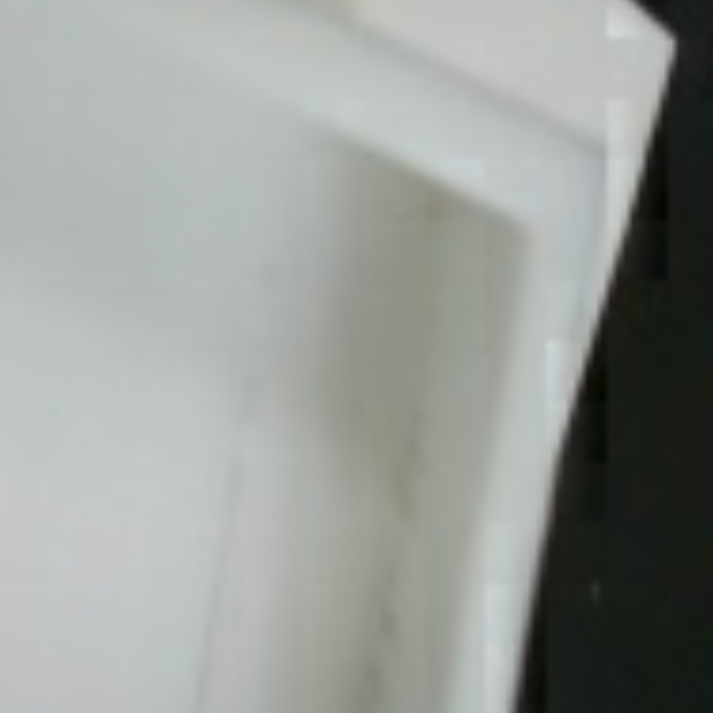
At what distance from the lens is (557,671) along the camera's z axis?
0.214m

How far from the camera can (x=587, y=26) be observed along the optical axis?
6.97 inches

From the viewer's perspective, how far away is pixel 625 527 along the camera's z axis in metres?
0.213

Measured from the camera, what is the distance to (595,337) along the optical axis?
210 millimetres

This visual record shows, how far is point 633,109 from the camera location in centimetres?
18.3

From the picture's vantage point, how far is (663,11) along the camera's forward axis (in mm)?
204

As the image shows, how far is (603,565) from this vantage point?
0.700 ft

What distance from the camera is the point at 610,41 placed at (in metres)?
0.179
